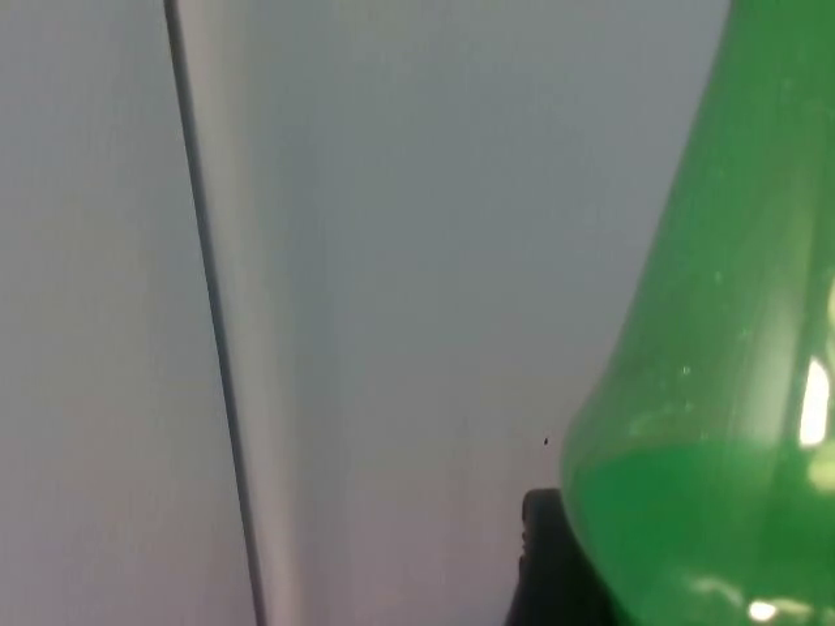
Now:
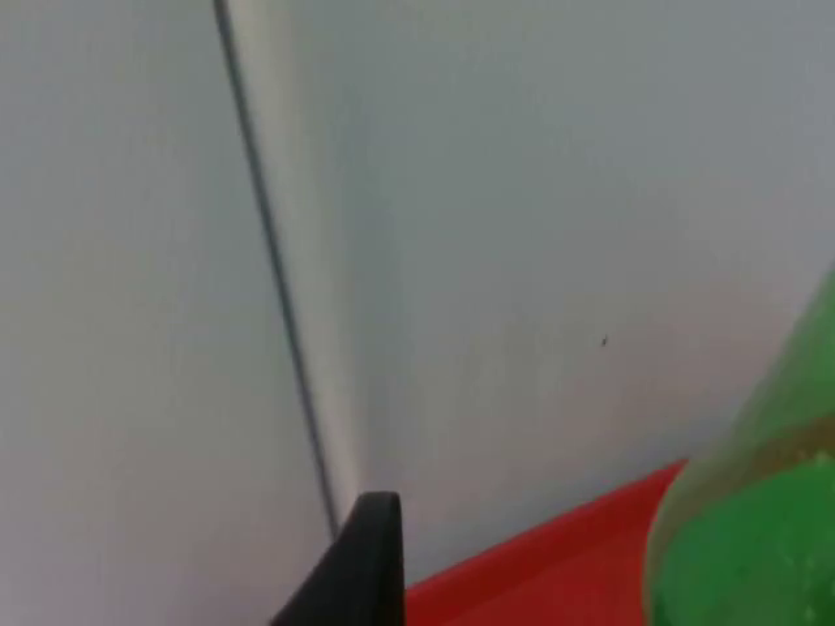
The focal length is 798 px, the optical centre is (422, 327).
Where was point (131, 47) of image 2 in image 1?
[90, 124]
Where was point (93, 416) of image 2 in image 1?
[14, 484]
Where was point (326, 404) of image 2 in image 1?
[259, 490]
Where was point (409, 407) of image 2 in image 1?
[345, 499]
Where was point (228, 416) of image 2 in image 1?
[156, 495]
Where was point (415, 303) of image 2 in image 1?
[353, 389]
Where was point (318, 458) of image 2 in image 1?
[248, 549]
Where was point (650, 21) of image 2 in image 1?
[572, 141]
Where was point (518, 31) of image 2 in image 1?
[452, 140]
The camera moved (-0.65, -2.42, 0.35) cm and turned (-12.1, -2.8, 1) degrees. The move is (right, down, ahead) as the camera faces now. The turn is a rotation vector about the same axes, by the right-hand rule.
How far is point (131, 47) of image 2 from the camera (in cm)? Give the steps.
Same point in image 1: (90, 124)
Lens distortion: small
Without the rotation = (90, 124) rotated by (12.1, 2.8, -1) degrees = (105, -56)
Shift in y = -56 − 47 = -103 px
Pixels from centre = -56 − 327 = -383 px
Depth = (focal length × move down − pixels from centre × move ahead) ÷ shift = (798 × (-2.42) − (-383) × 0.35) ÷ (-103) = (-1931.16 − (-134.05)) ÷ (-103) = -1797.11 ÷ (-103) = 17.4 cm
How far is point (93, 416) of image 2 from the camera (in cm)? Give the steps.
Same point in image 1: (14, 484)
Lens distortion: small
Without the rotation = (14, 484) rotated by (12.1, 2.8, -1) degrees = (71, 318)
Shift in y = 318 − 416 = -98 px
Pixels from centre = 318 − 327 = -9 px
Depth = (focal length × move down − pixels from centre × move ahead) ÷ shift = (798 × (-2.42) − (-9) × 0.35) ÷ (-98) = (-1931.16 − (-3.15)) ÷ (-98) = -1928.01 ÷ (-98) = 19.7 cm
